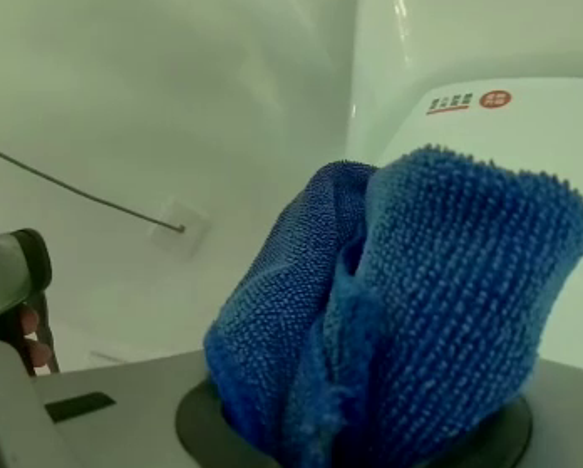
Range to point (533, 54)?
111 mm
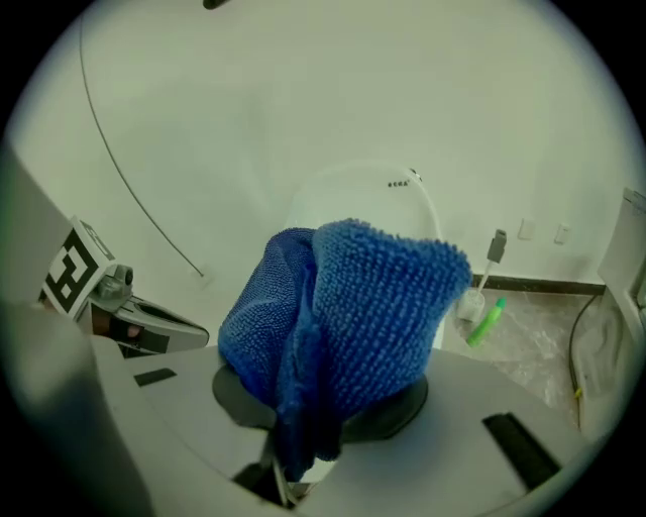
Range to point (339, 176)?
374 mm
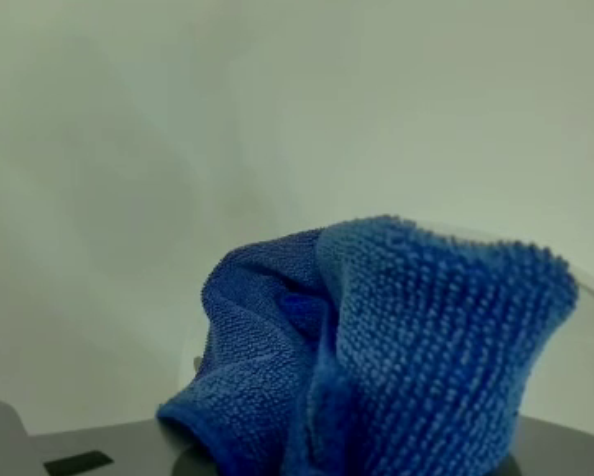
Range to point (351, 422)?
49 mm
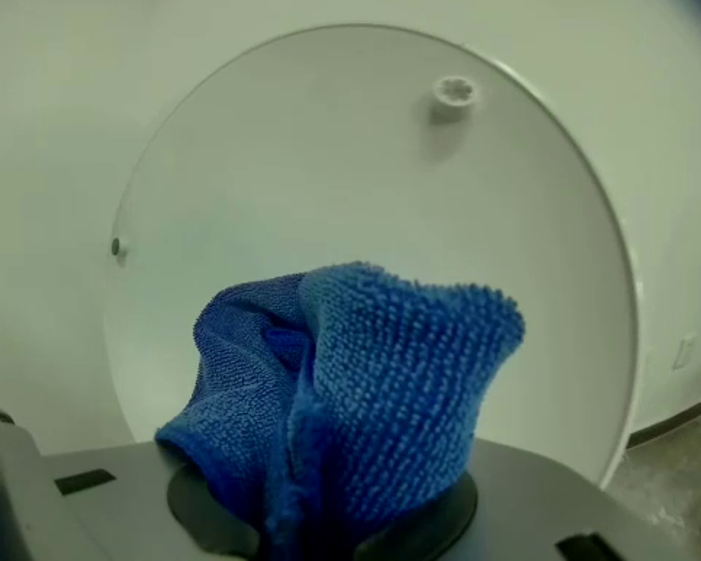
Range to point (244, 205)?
116 mm
